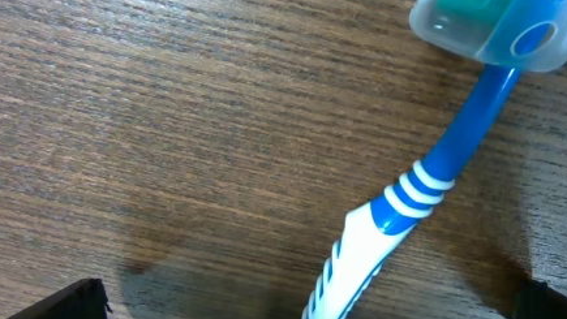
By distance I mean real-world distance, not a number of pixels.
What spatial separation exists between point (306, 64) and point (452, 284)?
0.06m

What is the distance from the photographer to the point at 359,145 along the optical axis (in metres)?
0.08

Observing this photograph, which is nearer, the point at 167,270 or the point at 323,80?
the point at 323,80

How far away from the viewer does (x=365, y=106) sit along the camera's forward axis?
0.08m

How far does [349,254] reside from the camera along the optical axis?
87mm

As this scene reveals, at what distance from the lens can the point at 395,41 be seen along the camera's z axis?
0.07 m

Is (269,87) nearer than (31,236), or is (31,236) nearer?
(269,87)

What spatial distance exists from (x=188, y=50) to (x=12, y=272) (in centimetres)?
7.6

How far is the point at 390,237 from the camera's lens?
8.4 cm

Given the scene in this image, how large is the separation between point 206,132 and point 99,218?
0.04m

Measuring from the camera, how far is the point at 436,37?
69mm

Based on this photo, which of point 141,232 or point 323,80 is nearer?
point 323,80

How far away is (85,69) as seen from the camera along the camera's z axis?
0.280ft

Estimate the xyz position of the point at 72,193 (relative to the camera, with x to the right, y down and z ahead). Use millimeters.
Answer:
(-47, 8, 98)

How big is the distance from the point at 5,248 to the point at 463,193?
0.11 metres

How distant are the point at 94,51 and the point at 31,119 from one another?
0.02m

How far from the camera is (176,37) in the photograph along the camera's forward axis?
0.262ft

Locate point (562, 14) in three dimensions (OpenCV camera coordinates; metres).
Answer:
(0.042, -0.022, 0.060)

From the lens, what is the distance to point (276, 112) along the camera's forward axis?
8.3 cm

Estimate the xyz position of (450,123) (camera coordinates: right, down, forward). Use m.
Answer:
(0.032, -0.007, 0.079)

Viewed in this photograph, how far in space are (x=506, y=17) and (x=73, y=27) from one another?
0.08 metres
